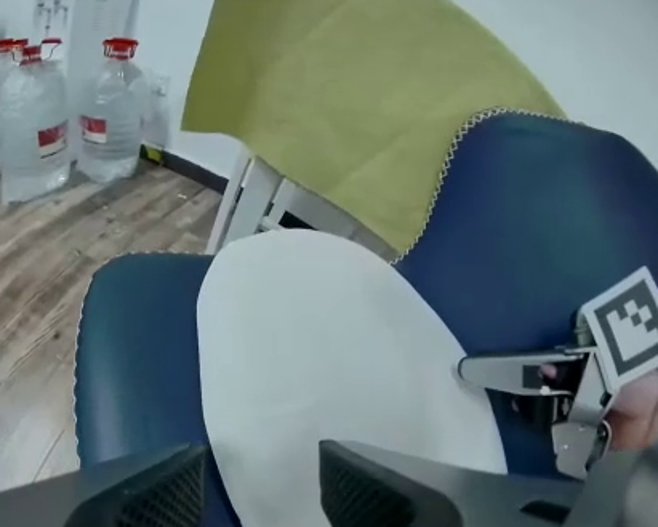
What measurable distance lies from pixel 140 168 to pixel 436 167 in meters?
1.24

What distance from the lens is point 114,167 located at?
2.559 feet

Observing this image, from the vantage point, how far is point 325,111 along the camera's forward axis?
0.32 meters

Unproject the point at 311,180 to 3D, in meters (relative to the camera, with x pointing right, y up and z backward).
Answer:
(-0.024, 0.127, -0.371)

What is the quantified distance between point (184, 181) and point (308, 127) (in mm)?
977

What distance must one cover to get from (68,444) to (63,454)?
25mm

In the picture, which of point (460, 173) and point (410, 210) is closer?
point (460, 173)

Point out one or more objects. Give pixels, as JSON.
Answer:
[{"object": "cushion", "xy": [316, 358]}]

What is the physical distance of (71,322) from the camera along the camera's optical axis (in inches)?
15.50

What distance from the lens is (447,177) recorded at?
319mm

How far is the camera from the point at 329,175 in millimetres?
365

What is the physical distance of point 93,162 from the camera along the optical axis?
701 mm

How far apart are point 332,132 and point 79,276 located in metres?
0.77

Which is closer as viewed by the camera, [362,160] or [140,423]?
[140,423]

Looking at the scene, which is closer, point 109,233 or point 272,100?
point 272,100

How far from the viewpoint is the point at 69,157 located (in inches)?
24.95

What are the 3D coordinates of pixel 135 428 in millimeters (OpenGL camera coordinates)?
(-88, -75, -71)

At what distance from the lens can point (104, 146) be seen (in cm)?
69.2
